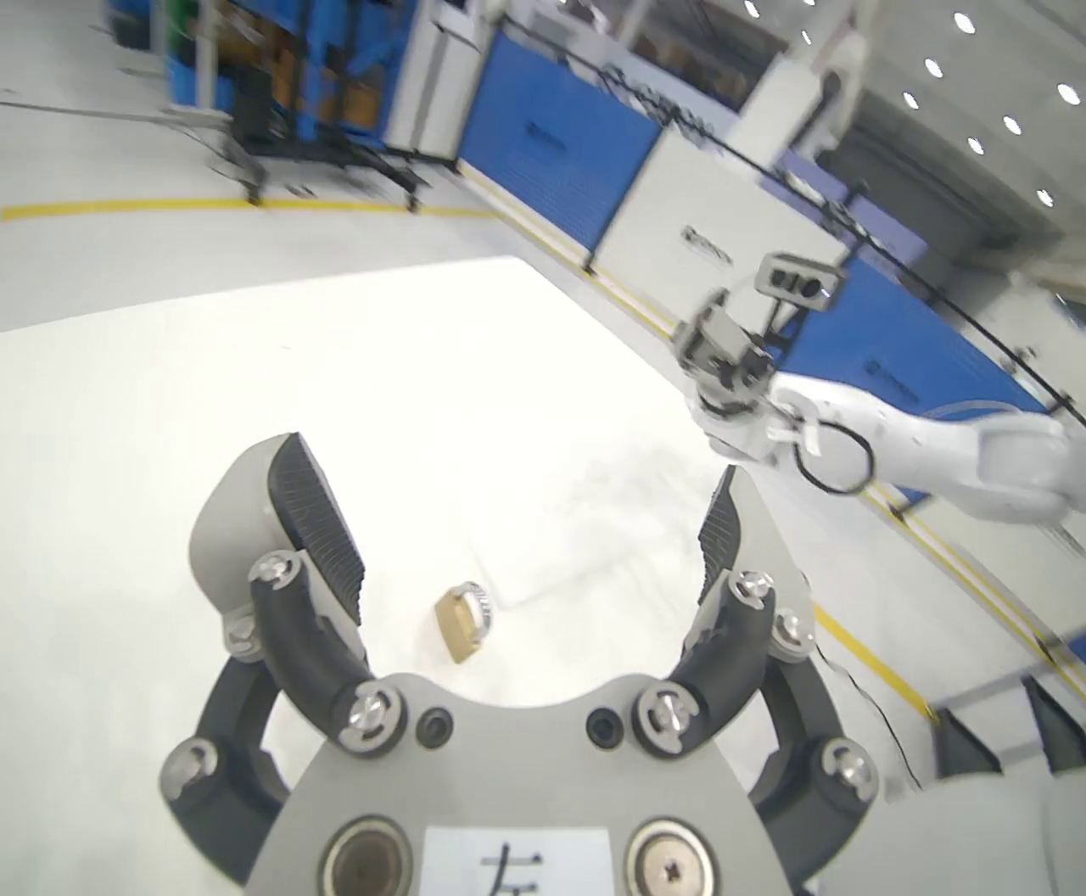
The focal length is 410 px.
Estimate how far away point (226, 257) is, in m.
1.409
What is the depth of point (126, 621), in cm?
20.9
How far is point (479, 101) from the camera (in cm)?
270.4
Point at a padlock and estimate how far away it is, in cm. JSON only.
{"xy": [460, 624], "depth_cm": 27.0}
